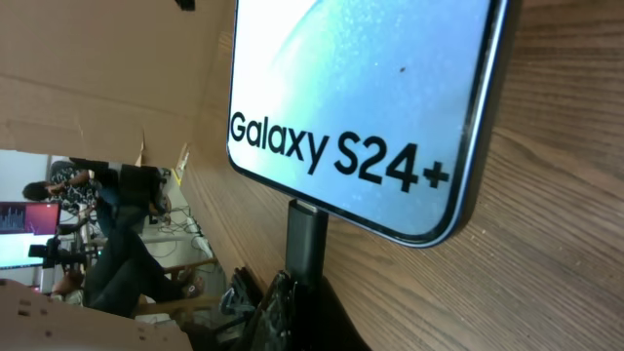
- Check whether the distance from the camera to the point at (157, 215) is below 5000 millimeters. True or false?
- true
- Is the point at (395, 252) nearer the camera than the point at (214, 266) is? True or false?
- true
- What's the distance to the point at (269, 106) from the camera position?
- ~83 millimeters
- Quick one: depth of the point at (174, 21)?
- ~713 millimeters
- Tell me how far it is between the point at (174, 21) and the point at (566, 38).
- ~732 millimeters
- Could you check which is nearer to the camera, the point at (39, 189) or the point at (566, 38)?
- the point at (566, 38)
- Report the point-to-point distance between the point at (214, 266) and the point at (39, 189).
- ~2337 millimeters
